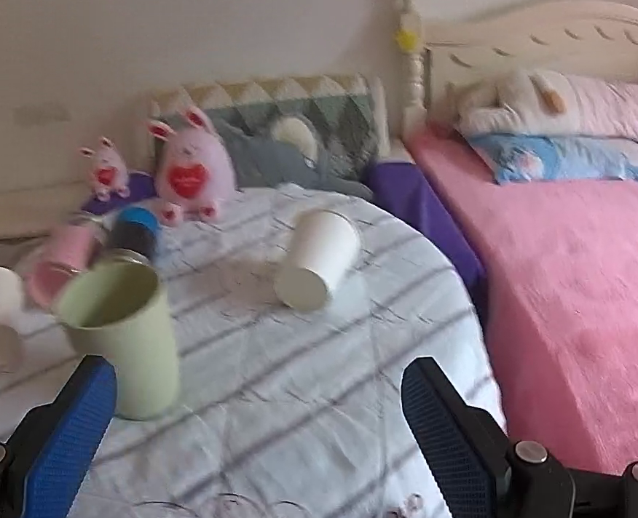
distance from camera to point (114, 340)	26.0 cm
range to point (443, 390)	10.0 cm
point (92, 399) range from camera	9.4 cm
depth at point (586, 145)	112.5 cm
